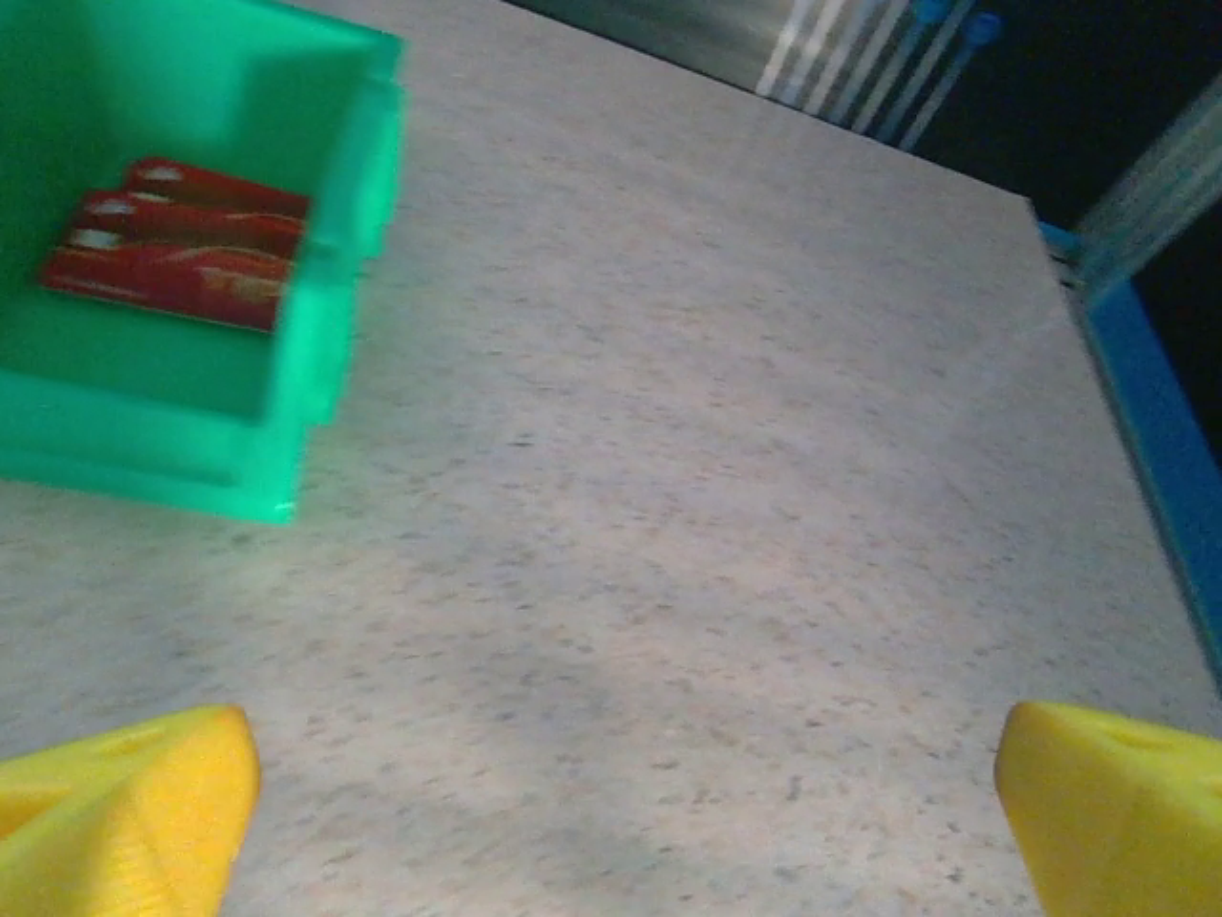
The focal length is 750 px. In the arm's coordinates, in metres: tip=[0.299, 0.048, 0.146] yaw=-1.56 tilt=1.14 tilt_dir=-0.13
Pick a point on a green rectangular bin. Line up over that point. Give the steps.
Green rectangular bin: at (125, 402)
Spot straight below the gripper: (473, 900)
Gap right in the picture ~ -0.111 m
Gap up in the picture ~ 0.104 m
Picture right, in the arm's axes = (cos(yaw), sin(yaw)) = (cos(-1.56), sin(-1.56)) = (0.011, -1.000)
Picture up, in the arm's axes = (-sin(yaw), cos(yaw)) = (1.000, 0.011)
Move = gap right * picture right + gap up * picture up = -0.111 * (0.011, -1.000) + 0.104 * (1.000, 0.011) = (0.103, 0.112) m
New position = tip + move = (0.299, 0.048) + (0.103, 0.112) = (0.402, 0.160) m
Distance to move = sqrt(0.103**2 + 0.112**2) = 0.152 m
Lined up to begin with (within 0.02 m)? 0.152 >= 0.02, so no
